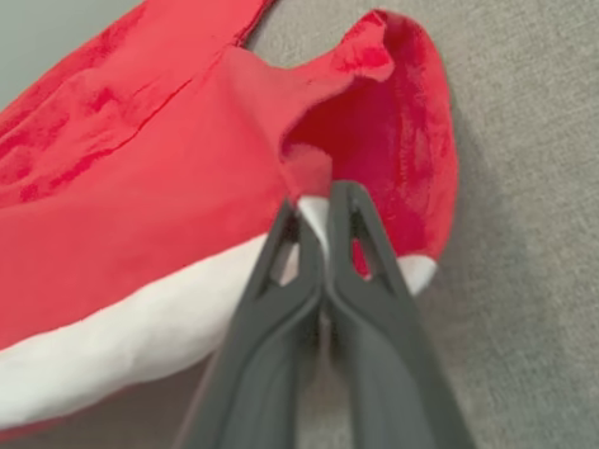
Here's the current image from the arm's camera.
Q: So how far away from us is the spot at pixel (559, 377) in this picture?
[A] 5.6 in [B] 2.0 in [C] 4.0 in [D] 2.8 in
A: A
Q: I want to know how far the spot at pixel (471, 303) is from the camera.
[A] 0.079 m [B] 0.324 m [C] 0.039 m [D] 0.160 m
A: D
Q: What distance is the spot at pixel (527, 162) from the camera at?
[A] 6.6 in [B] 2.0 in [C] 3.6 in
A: A
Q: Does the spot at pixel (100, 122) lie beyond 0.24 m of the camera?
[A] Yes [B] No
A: A
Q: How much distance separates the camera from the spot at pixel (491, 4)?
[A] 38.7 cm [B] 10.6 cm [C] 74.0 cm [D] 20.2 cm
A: D
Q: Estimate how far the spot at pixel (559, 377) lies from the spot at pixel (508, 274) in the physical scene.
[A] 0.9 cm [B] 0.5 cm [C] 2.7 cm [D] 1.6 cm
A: C
